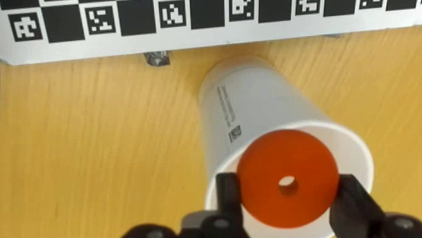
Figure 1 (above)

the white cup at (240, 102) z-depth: 9.3 in
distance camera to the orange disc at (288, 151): 6.5 in
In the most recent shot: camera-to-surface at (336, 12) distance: 10.7 in
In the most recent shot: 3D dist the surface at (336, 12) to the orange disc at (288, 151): 5.4 in
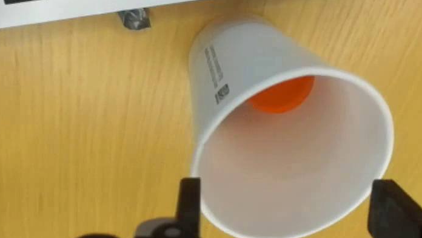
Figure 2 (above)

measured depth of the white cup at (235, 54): 7.9 in
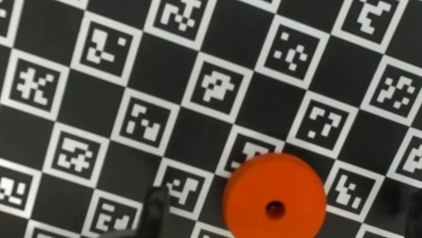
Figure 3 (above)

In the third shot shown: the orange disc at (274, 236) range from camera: 6.2 in
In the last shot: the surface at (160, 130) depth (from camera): 6.2 in
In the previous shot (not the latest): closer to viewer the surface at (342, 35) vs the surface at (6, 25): The surface at (6, 25)
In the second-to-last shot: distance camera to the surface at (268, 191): 8.7 in
